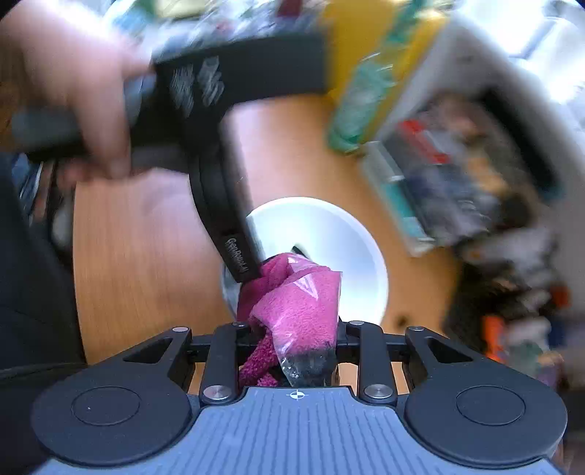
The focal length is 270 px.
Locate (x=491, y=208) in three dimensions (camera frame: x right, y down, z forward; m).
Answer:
(0.208, -0.050, 0.240)

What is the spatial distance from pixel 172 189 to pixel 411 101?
0.29 metres

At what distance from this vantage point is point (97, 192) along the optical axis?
0.783 feet

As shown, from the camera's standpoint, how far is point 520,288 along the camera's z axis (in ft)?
0.88

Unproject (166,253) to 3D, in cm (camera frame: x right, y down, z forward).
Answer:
(-12.7, 0.0, 23.8)

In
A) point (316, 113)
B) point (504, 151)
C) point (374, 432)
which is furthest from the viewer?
point (316, 113)

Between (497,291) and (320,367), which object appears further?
(497,291)

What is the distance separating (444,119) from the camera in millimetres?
248

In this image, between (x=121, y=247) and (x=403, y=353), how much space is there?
256 mm

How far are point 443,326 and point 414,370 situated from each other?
250 millimetres

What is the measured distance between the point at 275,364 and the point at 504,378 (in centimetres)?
7.3

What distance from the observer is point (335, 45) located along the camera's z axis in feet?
1.00

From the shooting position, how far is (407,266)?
30.8 centimetres

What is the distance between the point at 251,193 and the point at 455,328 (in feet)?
0.94

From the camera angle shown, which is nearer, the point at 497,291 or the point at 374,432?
the point at 374,432

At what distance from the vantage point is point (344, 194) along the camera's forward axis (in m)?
0.33

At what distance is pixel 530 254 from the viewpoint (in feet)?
0.74

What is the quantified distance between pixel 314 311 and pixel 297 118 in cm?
34.9

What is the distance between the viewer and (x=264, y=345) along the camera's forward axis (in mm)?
92

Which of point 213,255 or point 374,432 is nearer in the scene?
point 374,432

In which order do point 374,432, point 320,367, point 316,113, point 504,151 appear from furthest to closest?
point 316,113 > point 504,151 > point 320,367 > point 374,432

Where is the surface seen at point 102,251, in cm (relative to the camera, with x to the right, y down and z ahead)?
(-19.4, -0.2, 21.8)

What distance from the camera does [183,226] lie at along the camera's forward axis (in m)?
0.26
